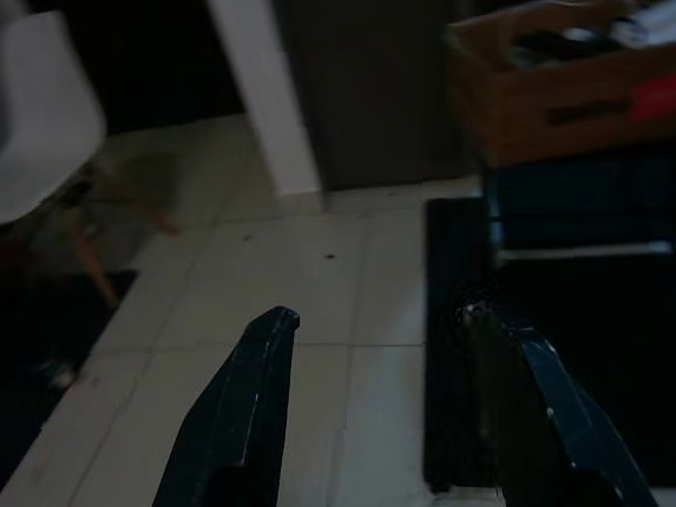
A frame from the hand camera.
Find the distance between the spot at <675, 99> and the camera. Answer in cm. 79.6 cm
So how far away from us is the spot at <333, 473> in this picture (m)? 0.925 m
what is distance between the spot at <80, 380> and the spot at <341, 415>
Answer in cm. 70.6 cm
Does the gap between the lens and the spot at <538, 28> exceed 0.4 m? yes
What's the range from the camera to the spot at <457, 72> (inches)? 37.6 in
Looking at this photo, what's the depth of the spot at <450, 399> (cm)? 96.2 cm
